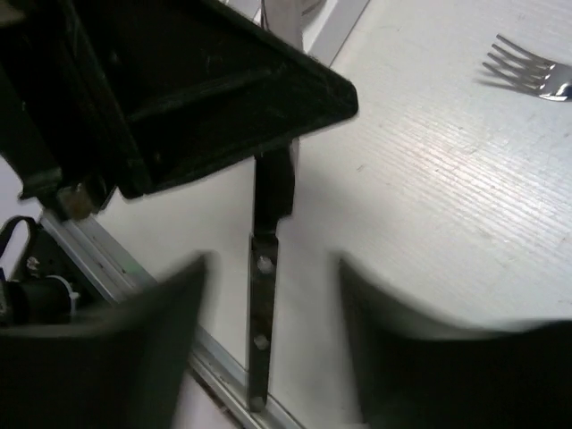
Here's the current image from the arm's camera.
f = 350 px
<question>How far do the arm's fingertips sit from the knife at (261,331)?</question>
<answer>1.4 in.</answer>
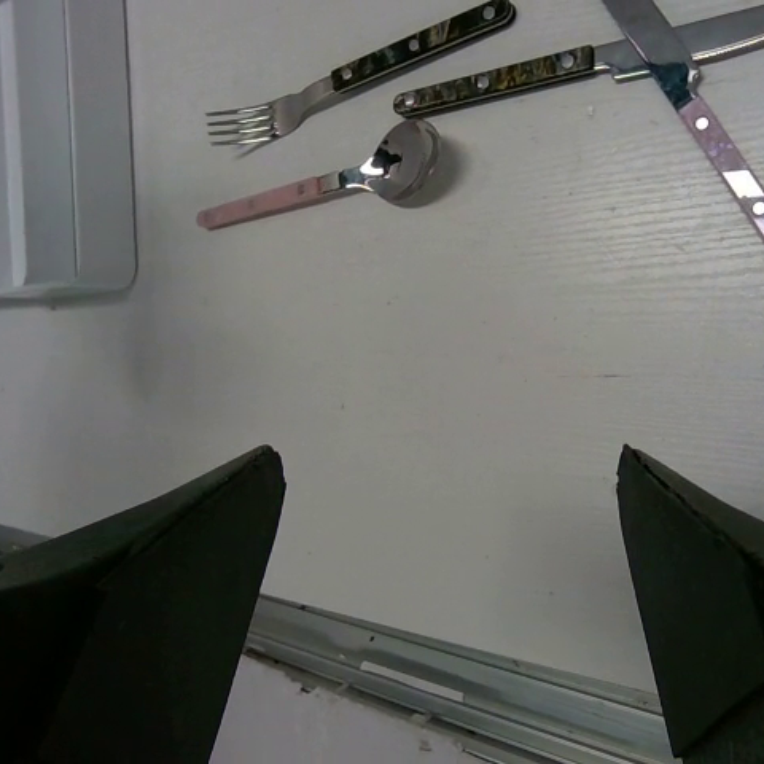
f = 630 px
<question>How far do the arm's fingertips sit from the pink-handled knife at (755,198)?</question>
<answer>7.9 in.</answer>
